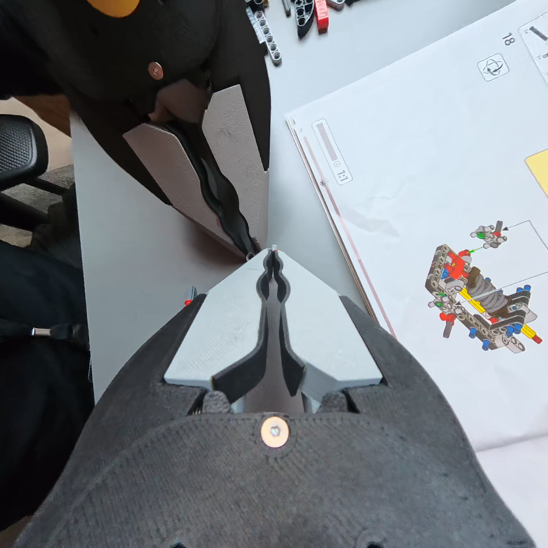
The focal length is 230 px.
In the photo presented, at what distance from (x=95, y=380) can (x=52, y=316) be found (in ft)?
0.376

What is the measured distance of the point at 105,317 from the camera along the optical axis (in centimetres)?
20.0

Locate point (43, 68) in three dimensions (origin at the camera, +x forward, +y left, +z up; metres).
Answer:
(0.204, 0.204, 0.182)

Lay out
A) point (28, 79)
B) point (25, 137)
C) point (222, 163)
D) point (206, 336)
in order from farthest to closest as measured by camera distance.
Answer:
1. point (25, 137)
2. point (28, 79)
3. point (222, 163)
4. point (206, 336)

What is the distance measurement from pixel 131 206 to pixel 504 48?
307 mm

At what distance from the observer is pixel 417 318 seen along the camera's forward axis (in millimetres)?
152

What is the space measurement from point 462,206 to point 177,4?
7.40 inches

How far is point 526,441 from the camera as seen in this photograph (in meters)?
0.142

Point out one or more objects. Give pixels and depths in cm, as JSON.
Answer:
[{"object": "open instruction booklet", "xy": [430, 177], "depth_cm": 16.2}]

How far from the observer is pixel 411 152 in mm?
166

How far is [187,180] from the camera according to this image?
13.1cm

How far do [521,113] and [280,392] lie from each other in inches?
10.14

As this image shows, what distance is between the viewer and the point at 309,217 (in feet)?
0.582

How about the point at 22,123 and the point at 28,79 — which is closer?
the point at 28,79

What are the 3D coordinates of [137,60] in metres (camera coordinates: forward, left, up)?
(0.097, 0.057, 0.090)

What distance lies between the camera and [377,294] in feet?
0.517

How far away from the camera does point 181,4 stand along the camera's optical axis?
0.088 metres

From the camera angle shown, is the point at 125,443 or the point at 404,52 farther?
the point at 404,52
